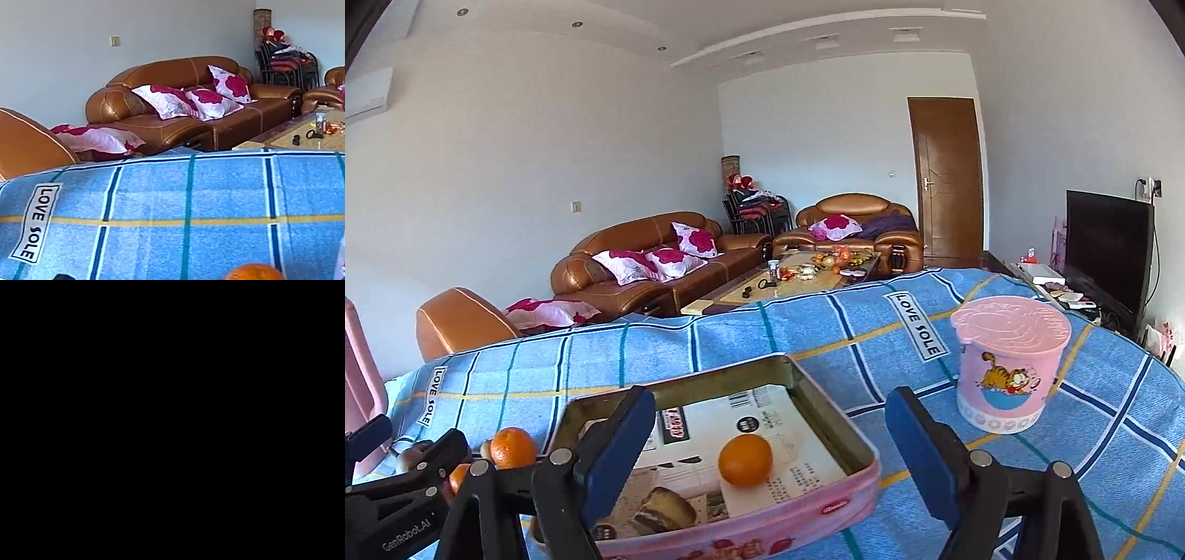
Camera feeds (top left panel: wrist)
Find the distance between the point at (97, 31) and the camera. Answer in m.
approx. 2.478 m
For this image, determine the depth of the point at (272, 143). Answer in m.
approx. 1.533 m
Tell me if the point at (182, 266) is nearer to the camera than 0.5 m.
yep
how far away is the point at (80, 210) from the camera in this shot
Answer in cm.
approx. 29.4 cm
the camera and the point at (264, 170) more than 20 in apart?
nope
